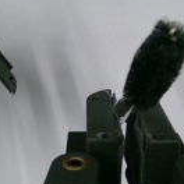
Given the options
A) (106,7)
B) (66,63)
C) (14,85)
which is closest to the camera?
(14,85)

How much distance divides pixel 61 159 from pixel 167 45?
3.6 centimetres

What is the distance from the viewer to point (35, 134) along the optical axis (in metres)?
0.32

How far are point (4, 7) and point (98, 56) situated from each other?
0.19m

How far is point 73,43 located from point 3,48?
0.10 meters

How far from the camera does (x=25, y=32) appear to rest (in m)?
0.41

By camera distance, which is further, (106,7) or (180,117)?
(106,7)

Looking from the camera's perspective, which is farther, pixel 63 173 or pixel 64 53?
pixel 64 53

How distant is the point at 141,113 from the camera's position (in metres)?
0.09

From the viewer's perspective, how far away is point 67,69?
0.36m

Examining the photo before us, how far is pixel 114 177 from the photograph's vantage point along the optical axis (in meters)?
0.08

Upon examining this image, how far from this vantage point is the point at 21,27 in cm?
42.4

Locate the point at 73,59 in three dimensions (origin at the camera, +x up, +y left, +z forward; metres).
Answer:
(0.040, 0.023, 0.370)

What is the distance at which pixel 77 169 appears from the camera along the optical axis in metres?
0.07

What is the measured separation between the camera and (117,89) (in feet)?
1.08

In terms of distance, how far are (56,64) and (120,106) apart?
0.937ft

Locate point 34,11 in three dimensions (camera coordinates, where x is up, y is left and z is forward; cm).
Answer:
(11.6, 8.4, 43.7)

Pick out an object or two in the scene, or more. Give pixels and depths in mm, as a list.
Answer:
- black makeup brush [156, 71]: 75 mm
